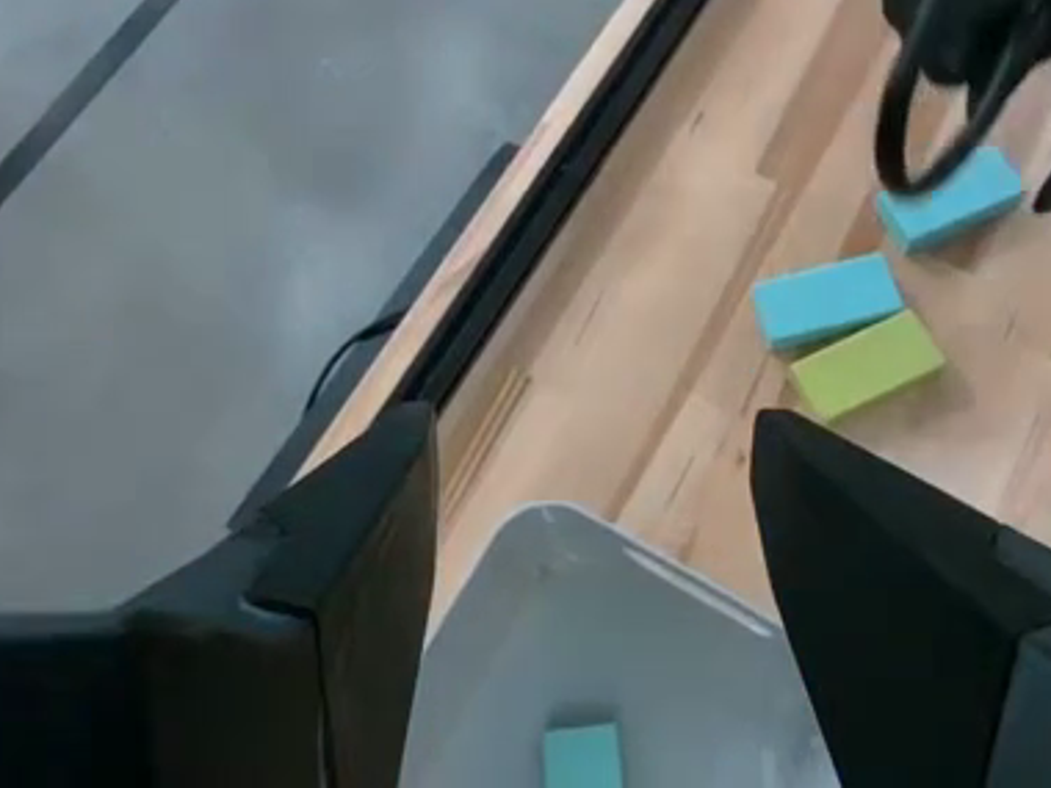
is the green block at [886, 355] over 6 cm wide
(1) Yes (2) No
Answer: 2
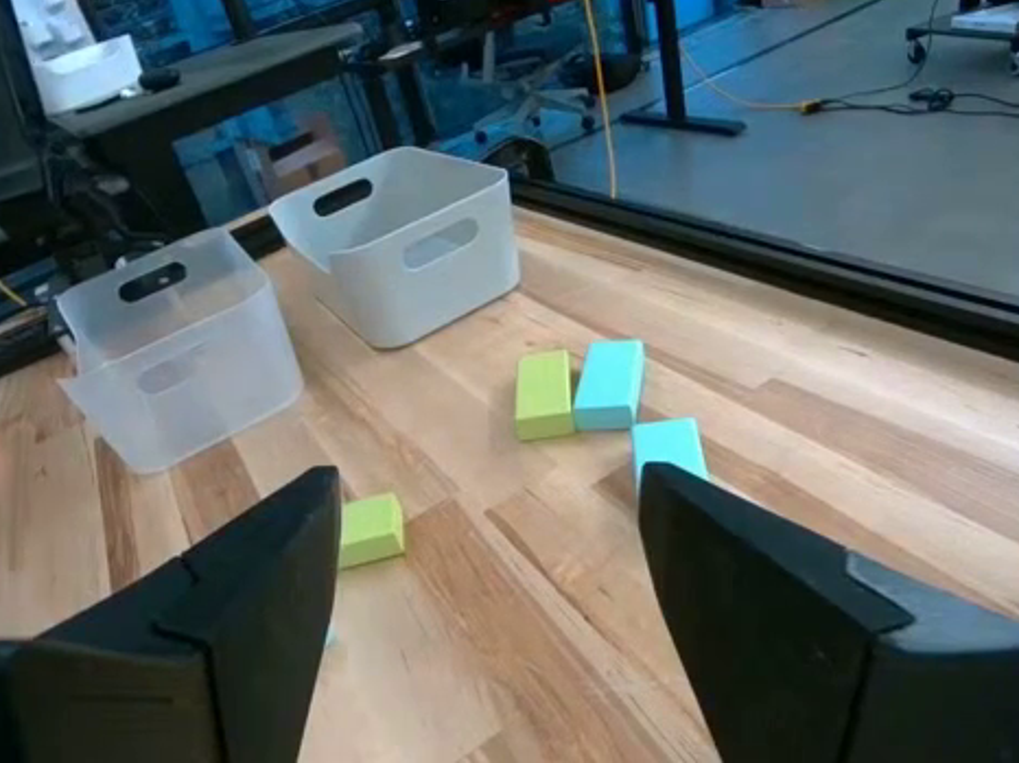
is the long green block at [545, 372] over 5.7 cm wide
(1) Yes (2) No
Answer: 2
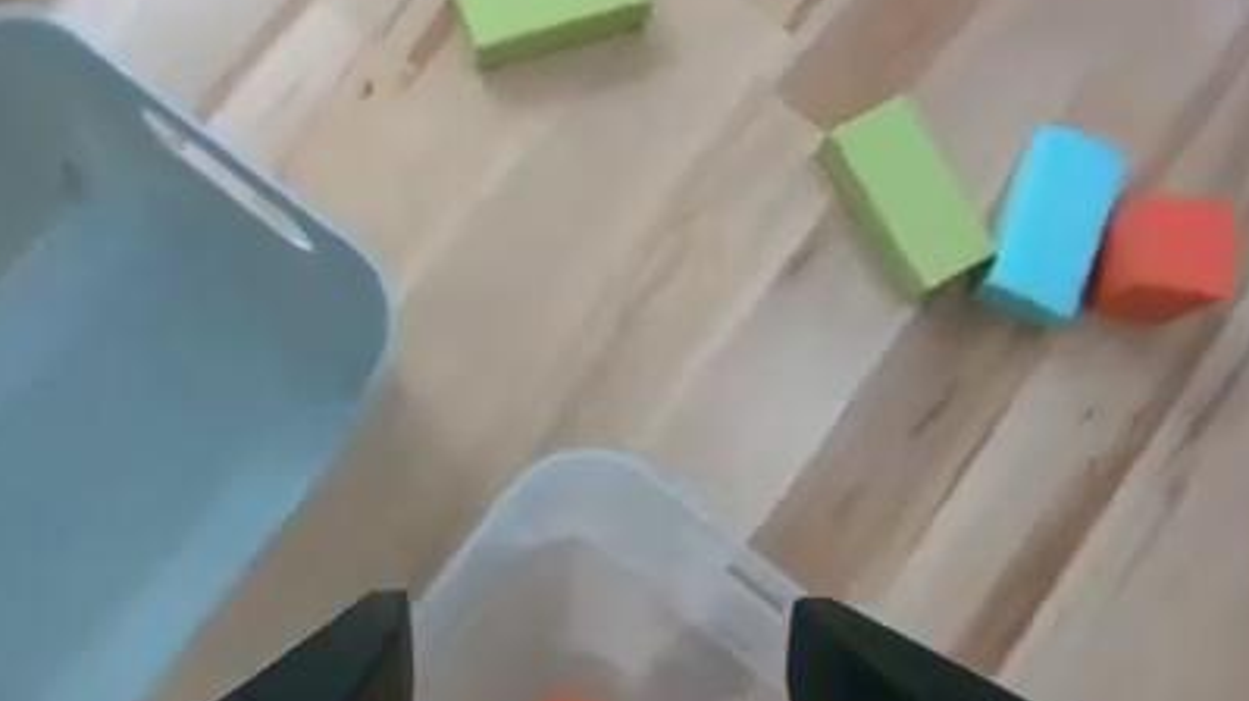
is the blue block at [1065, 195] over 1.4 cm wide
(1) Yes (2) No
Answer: 1
